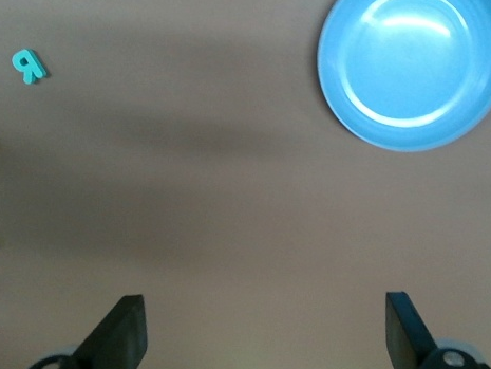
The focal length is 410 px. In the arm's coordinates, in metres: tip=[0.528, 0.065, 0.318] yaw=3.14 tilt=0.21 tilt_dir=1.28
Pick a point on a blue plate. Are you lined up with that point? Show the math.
Blue plate: at (414, 50)
Where the gripper would land: (298, 114)
Offset right in the picture ≈ 0.126 m
Offset up in the picture ≈ 0.072 m
Picture right, in the arm's axes = (cos(yaw), sin(yaw)) = (cos(3.14), sin(3.14)) = (-1.000, 0.002)
Picture up, in the arm's axes = (-sin(yaw), cos(yaw)) = (-0.002, -1.000)
Move = offset right × picture right + offset up × picture up = 0.126 × (-1.000, 0.002) + 0.072 × (-0.002, -1.000) = (-0.126, -0.072) m
New position = tip + move = (0.528, 0.065) + (-0.126, -0.072) = (0.402, -0.007) m
Length of the move = √((-0.126)² + (-0.072)²) = 0.145 m
Lined up (within 0.02 m)? 0.145 ≥ 0.02, so no
